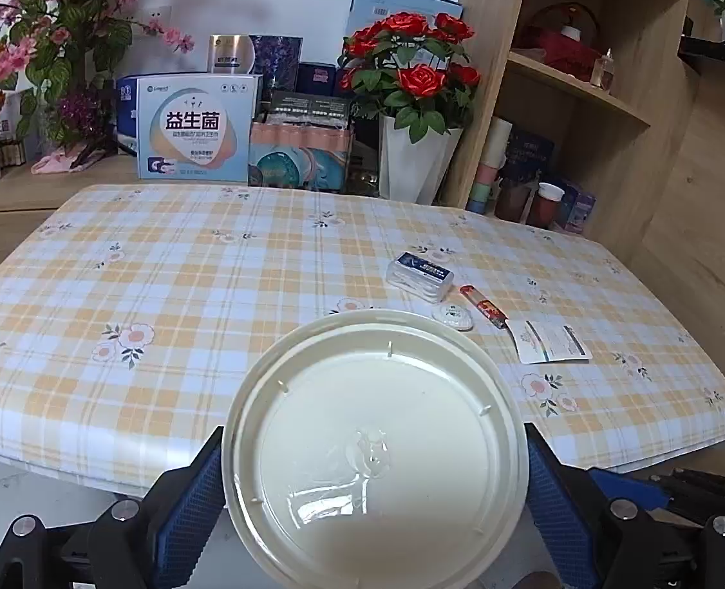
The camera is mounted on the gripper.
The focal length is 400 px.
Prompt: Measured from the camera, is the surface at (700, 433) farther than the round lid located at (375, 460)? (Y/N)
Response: Y.

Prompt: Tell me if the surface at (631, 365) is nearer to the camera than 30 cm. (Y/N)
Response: N.

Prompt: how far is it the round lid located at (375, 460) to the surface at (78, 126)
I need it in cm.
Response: Looks like 114.9 cm.

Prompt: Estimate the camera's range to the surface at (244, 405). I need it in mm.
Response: Close to 122 mm.

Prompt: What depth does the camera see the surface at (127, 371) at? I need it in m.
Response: I'd say 0.313 m.

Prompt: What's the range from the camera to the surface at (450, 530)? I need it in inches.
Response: Somewhere near 4.0 in.

